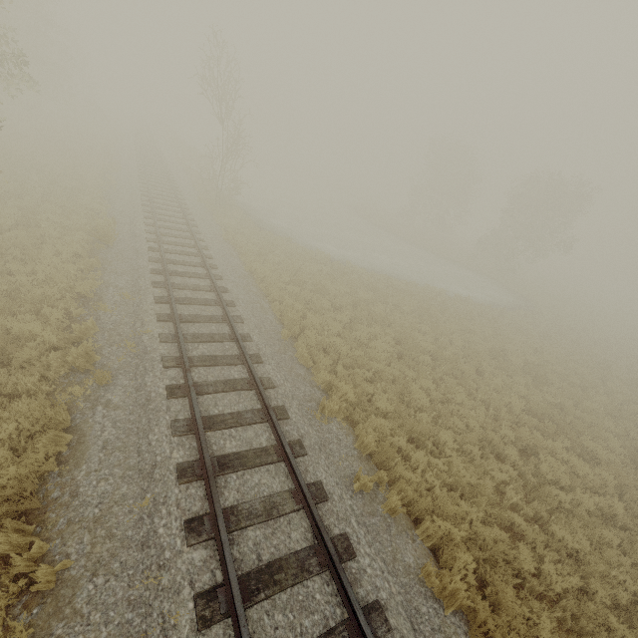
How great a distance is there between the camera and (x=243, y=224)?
70.8ft

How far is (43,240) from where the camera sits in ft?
37.8

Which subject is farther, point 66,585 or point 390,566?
point 390,566

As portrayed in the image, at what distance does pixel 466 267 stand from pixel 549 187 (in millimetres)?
10500

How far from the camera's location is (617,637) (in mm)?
5828

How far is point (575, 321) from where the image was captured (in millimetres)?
28234

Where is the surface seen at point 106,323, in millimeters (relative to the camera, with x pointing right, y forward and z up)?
(-5661, 8484, -119)

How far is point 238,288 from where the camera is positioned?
12539mm

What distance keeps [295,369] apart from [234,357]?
180 centimetres

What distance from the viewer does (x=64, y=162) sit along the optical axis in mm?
19172

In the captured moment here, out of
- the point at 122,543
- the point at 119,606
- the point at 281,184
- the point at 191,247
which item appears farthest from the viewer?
the point at 281,184

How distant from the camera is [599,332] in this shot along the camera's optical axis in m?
27.7

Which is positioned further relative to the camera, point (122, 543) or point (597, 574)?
point (597, 574)

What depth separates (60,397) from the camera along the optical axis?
21.0 ft

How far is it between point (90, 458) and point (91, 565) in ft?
5.75

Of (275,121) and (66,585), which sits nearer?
(66,585)

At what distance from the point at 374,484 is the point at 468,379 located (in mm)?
7564

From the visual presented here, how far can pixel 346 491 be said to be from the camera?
6.41m

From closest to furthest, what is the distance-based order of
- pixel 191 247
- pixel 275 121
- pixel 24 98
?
pixel 191 247 < pixel 24 98 < pixel 275 121

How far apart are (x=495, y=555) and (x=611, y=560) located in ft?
10.4
